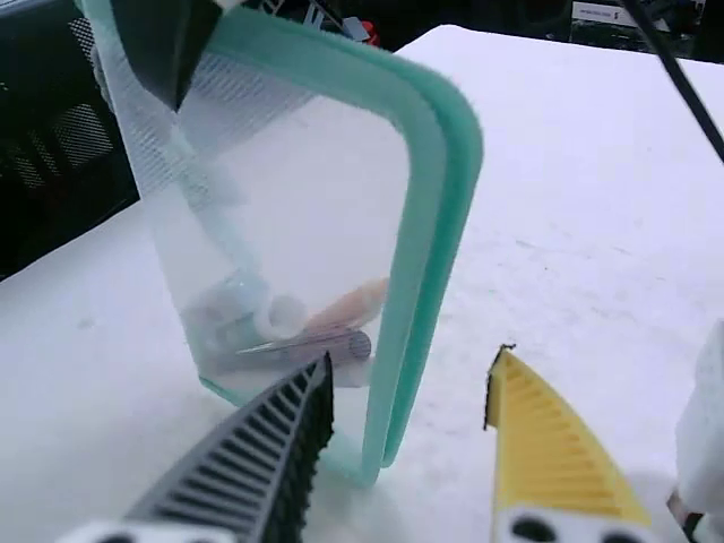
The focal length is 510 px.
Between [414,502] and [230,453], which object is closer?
[230,453]

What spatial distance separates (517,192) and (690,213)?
0.134 m

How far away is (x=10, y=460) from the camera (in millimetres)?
322

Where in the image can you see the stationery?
(302, 328)

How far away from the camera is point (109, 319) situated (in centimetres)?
40.2

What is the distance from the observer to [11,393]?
0.363 m

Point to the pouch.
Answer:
[437, 169]

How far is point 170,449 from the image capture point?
0.306m

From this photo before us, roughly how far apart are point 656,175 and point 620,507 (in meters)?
0.444

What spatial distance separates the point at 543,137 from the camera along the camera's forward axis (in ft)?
1.719

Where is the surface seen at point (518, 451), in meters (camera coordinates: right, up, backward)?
(0.031, -0.035, -0.101)

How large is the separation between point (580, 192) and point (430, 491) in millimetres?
305

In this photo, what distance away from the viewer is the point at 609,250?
387 mm

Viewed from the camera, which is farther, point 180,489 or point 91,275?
point 91,275

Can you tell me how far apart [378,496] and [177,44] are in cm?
22.4

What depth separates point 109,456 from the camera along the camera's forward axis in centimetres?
31.1

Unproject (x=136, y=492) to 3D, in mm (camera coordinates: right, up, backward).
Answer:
(-128, -123, -289)

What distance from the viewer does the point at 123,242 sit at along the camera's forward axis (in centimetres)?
47.4

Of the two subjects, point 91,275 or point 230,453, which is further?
point 91,275
